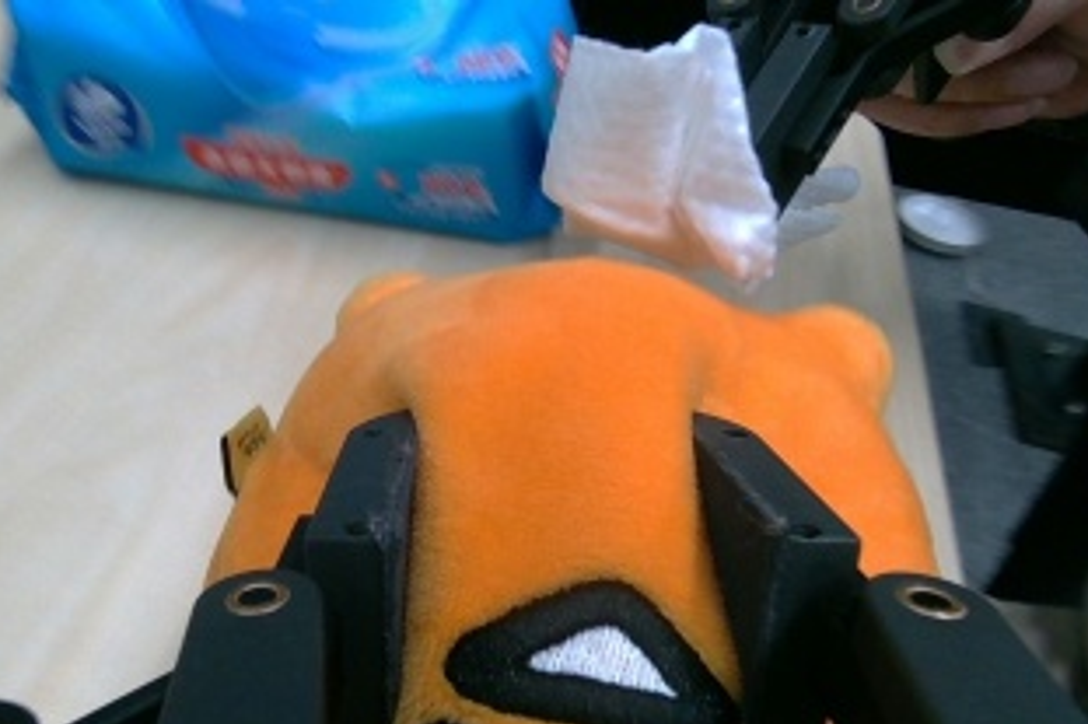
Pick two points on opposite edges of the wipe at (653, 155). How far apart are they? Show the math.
Actual size ~ 3.4 cm
Edge pixels: (547, 155), (753, 155)
Apparent size = 753 - 547 = 206 px
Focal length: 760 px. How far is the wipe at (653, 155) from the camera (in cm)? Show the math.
Depth = focal length * actual size / apparent size = 760 * 3.4 / 206 = 12.5 cm
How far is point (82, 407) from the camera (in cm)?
22.6
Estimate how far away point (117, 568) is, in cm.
19.4
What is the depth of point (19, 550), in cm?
19.4
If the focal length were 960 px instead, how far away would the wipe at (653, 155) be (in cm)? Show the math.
Depth = focal length * actual size / apparent size = 960 * 3.4 / 206 = 15.8 cm
